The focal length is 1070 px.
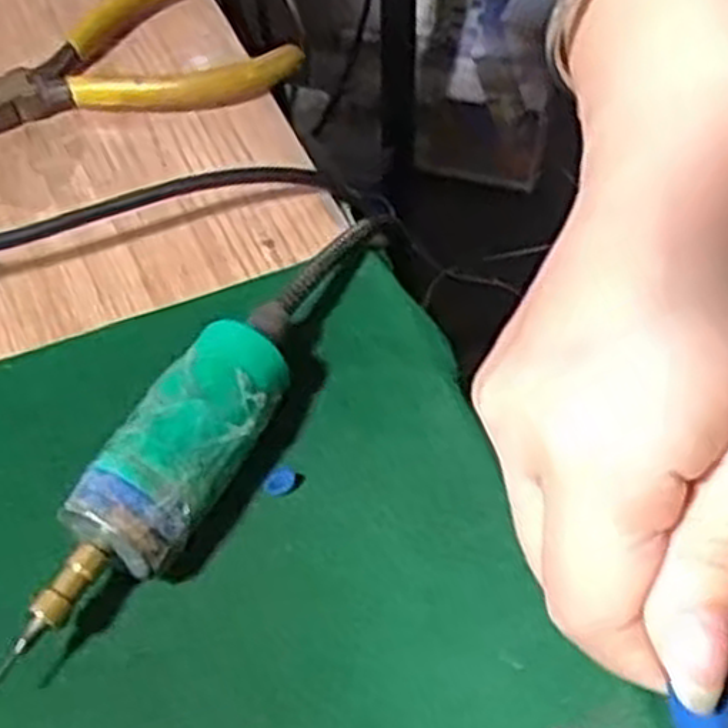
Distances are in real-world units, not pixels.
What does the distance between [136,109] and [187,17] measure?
0.202ft

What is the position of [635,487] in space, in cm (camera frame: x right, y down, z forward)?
(4.6, 2.1, 18.4)

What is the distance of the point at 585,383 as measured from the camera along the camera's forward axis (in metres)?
0.188

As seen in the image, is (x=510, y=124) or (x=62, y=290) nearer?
(x=62, y=290)

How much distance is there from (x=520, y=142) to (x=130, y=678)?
1.288 meters

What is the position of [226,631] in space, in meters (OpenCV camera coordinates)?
(-0.032, 0.063, 0.247)

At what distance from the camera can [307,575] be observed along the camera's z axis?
0.257m

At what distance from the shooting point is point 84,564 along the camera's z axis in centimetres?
24.1

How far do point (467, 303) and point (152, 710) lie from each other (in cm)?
116.8

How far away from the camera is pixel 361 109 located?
1515 mm

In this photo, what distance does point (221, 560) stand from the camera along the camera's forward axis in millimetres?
260

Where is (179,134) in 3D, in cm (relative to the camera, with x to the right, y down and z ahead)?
(-6.3, -7.8, 36.7)

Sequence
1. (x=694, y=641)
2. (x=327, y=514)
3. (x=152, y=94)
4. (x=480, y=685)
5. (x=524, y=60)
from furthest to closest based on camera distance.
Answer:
(x=524, y=60)
(x=152, y=94)
(x=327, y=514)
(x=480, y=685)
(x=694, y=641)

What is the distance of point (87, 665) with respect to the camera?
0.244m

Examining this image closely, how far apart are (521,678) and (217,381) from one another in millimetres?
100

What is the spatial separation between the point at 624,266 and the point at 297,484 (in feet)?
0.365

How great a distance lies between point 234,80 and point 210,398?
5.95 inches

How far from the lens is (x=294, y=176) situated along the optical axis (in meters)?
0.336

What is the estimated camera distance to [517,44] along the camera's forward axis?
55.91 inches

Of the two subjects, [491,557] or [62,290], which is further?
[62,290]

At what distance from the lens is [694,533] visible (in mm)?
190

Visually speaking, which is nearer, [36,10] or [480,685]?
[480,685]

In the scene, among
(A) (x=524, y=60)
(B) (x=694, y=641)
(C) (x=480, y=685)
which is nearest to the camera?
(B) (x=694, y=641)
